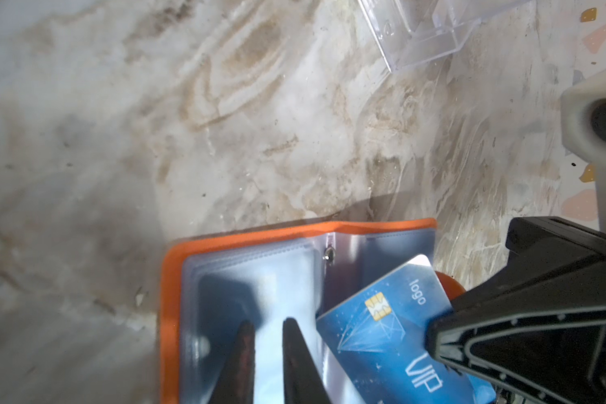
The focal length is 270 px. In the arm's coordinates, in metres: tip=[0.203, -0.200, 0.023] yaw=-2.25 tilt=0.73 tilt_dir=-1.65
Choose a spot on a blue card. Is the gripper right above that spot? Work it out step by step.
Blue card: pixel (385, 341)
Spot straight below the gripper: (246, 323)
Error right in the picture ≈ 0.057 m
Error up in the picture ≈ -0.017 m
Picture right, in the arm's axes = (cos(yaw), sin(yaw)) = (cos(-2.25), sin(-2.25)) = (-0.628, -0.778)
Picture up, in the arm's axes = (-sin(yaw), cos(yaw)) = (0.778, -0.628)
Move = error right × picture right + error up × picture up = 0.057 × (-0.628, -0.778) + (-0.017) × (0.778, -0.628) = (-0.049, -0.034) m
Target = tip + move = (0.203, -0.200) + (-0.049, -0.034) = (0.154, -0.234) m
Length of the move = √((-0.049)² + (-0.034)²) = 0.060 m
Lined up (within 0.02 m)? 0.060 ≥ 0.02, so no
